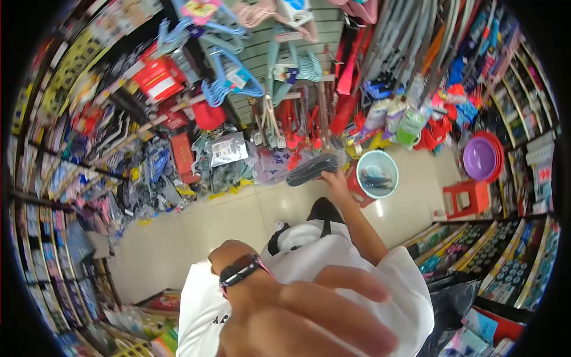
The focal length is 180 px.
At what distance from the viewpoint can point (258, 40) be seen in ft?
1.858

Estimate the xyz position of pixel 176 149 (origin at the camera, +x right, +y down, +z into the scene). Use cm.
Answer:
(-73.0, -21.3, 105.1)

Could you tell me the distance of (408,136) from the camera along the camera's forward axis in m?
1.028

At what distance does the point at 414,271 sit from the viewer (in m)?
0.235

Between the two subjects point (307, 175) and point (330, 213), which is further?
point (330, 213)

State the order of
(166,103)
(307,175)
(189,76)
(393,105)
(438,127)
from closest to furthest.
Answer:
(307,175) → (189,76) → (166,103) → (393,105) → (438,127)

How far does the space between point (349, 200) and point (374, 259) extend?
173 mm

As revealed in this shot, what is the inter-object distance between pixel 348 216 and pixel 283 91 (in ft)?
2.022

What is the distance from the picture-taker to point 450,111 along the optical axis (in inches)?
47.21

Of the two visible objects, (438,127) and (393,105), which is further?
(438,127)

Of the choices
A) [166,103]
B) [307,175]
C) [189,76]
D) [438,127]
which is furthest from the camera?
[438,127]

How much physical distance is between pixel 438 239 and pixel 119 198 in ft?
9.813

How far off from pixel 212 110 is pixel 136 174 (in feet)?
3.562

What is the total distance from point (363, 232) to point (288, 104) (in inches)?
29.16

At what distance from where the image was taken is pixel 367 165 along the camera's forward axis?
1.209 m

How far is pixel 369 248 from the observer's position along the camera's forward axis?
15.50 inches

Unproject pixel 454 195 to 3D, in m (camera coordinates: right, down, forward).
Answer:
(1.817, 0.156, 1.332)

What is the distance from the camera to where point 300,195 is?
1650 mm

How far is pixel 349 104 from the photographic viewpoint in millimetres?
927

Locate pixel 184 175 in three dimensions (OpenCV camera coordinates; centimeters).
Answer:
(-68.1, -3.7, 109.2)

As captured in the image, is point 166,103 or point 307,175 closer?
point 307,175

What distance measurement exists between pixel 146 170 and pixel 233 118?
0.808 meters

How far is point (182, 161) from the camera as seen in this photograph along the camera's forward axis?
104.2 cm
